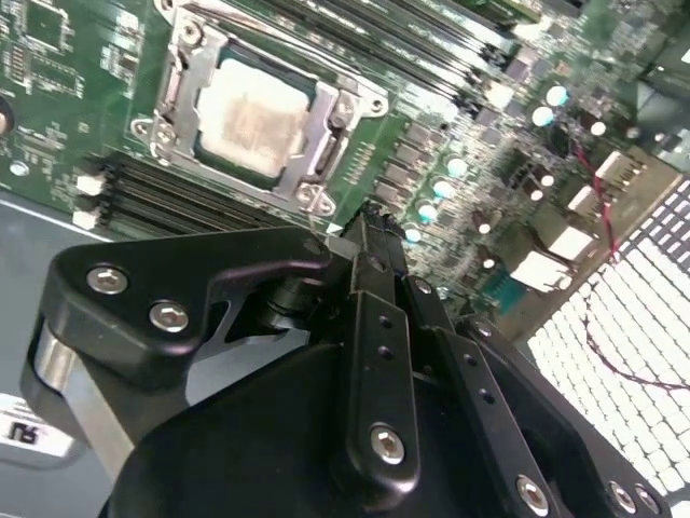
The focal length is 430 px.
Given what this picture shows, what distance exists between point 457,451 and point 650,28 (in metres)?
0.188

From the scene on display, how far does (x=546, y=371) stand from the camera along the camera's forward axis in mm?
197

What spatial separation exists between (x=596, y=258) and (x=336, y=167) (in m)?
0.126

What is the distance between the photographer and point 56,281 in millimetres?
66

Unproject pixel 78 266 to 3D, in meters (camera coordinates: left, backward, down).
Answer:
(0.043, -0.069, 0.001)

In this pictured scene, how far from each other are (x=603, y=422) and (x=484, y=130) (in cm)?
12.9

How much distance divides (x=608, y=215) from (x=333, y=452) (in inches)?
7.30

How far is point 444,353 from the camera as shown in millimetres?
93

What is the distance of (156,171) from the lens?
0.678 feet

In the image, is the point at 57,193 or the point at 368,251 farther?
the point at 57,193

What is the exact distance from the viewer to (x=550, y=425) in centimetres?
9.2

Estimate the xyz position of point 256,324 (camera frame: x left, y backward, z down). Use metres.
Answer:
(0.021, -0.106, 0.017)

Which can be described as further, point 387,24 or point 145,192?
point 145,192

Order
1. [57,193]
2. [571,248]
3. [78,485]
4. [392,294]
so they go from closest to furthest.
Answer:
[392,294]
[78,485]
[571,248]
[57,193]

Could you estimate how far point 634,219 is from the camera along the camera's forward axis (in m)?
0.179

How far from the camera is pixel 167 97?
0.603 ft

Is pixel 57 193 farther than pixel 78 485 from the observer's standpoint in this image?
Yes

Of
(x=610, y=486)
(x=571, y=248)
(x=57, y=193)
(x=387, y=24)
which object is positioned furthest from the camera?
(x=57, y=193)

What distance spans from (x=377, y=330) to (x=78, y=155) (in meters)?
0.192

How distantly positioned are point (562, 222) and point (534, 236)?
0.056 feet

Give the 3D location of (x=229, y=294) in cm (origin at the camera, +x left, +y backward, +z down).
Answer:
(2.4, -9.0, 0.8)

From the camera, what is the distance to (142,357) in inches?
2.53

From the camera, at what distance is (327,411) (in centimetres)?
7.2
